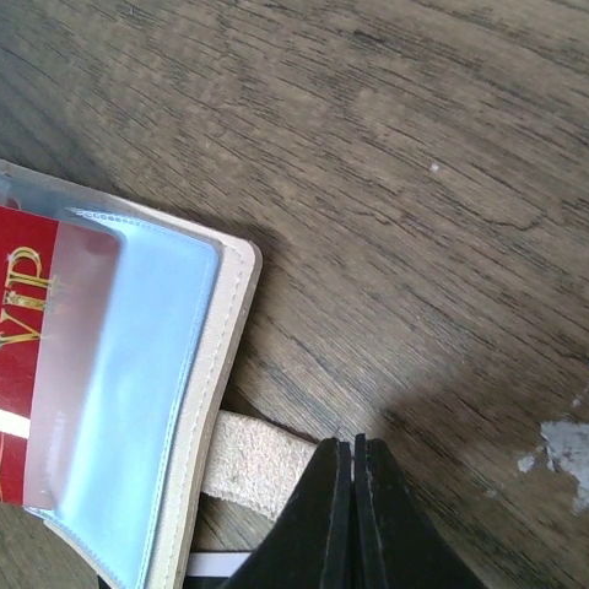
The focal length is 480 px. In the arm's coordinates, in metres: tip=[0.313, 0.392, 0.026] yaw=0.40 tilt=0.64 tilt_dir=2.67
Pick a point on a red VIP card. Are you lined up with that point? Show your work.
Red VIP card: pixel (4, 246)
Spot straight below the gripper: (367, 456)
Error right in the image ≈ -0.085 m
Error up in the image ≈ 0.047 m
Image right, in the arm's axes = (cos(yaw), sin(yaw)) = (cos(0.40), sin(0.40)) = (0.921, 0.389)
Image up, in the arm's axes = (-sin(yaw), cos(yaw)) = (-0.389, 0.921)
Move = error right × image right + error up × image up = -0.085 × (0.921, 0.389) + 0.047 × (-0.389, 0.921) = (-0.097, 0.010) m
Goal = tip + move = (0.313, 0.392) + (-0.097, 0.010) = (0.216, 0.402) m
Length of the move = √((-0.097)² + 0.010²) = 0.098 m
Lined up (within 0.02 m)? 0.098 ≥ 0.02, so no
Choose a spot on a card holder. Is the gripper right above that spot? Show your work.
Card holder: pixel (123, 416)
Spot straight below the gripper: (367, 456)
Error right in the image ≈ -0.066 m
Error up in the image ≈ 0.003 m
Image right, in the arm's axes = (cos(yaw), sin(yaw)) = (cos(0.40), sin(0.40)) = (0.921, 0.389)
Image up, in the arm's axes = (-sin(yaw), cos(yaw)) = (-0.389, 0.921)
Move = error right × image right + error up × image up = -0.066 × (0.921, 0.389) + 0.003 × (-0.389, 0.921) = (-0.062, -0.023) m
Goal = tip + move = (0.313, 0.392) + (-0.062, -0.023) = (0.251, 0.369) m
Length of the move = √((-0.062)² + (-0.023)²) = 0.066 m
Lined up (within 0.02 m)? 0.066 ≥ 0.02, so no
